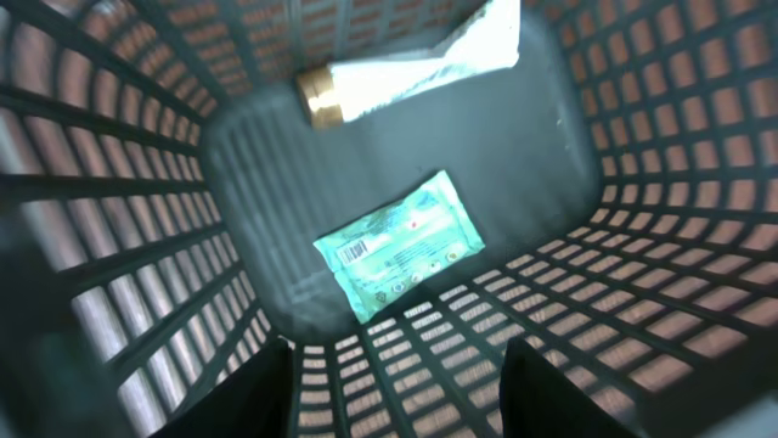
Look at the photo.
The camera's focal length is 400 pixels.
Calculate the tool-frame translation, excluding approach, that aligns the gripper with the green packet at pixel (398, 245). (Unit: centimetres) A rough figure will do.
1 to the right; 11 down
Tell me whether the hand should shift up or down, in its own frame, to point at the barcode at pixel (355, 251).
down
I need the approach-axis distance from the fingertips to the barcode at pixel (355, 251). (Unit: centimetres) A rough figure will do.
24
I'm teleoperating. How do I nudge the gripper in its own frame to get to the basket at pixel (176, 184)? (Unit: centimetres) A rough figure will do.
14 to the left; 2 down; 18 forward
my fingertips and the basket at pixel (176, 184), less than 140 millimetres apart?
Nope
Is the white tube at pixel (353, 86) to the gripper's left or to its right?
left
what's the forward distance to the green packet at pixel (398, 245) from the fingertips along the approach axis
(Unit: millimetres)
245
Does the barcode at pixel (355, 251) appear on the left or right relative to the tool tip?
left
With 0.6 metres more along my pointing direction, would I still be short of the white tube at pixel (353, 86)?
Nope
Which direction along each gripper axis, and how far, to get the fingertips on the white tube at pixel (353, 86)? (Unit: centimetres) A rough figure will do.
3 to the left; 3 up; 26 forward
